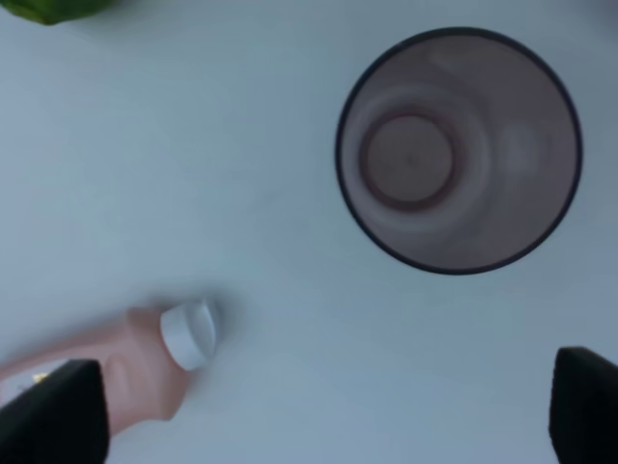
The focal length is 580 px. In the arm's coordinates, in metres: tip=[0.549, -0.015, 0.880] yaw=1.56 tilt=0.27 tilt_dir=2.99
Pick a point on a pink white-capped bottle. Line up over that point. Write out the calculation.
Pink white-capped bottle: at (126, 363)
Spot straight below the gripper: (304, 261)
Gap right in the picture ≈ -0.076 m
Gap up in the picture ≈ -0.038 m
Picture right, in the arm's axes = (cos(yaw), sin(yaw)) = (cos(1.56), sin(1.56)) = (0.011, 1.000)
Picture up, in the arm's axes = (-sin(yaw), cos(yaw)) = (-1.000, 0.011)
Move = gap right · picture right + gap up · picture up = -0.076 · (0.011, 1.000) + (-0.038) · (-1.000, 0.011) = (0.037, -0.076) m
Goal = tip + move = (0.549, -0.015) + (0.037, -0.076) = (0.586, -0.091) m
Distance to move = √(0.037² + (-0.076)²) = 0.085 m
Already lined up (within 0.02 m)? 0.085 ≥ 0.02, so no
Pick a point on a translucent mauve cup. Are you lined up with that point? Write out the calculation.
Translucent mauve cup: at (459, 150)
Spot straight below the gripper: (304, 261)
Gap right in the picture ≈ 0.069 m
Gap up in the picture ≈ 0.050 m
Picture right, in the arm's axes = (cos(yaw), sin(yaw)) = (cos(1.56), sin(1.56)) = (0.011, 1.000)
Picture up, in the arm's axes = (-sin(yaw), cos(yaw)) = (-1.000, 0.011)
Move = gap right · picture right + gap up · picture up = 0.069 · (0.011, 1.000) + 0.050 · (-1.000, 0.011) = (-0.049, 0.070) m
Goal = tip + move = (0.549, -0.015) + (-0.049, 0.070) = (0.500, 0.055) m
Distance to move = √((-0.049)² + 0.070²) = 0.085 m
Lined up (within 0.02 m)? 0.085 ≥ 0.02, so no
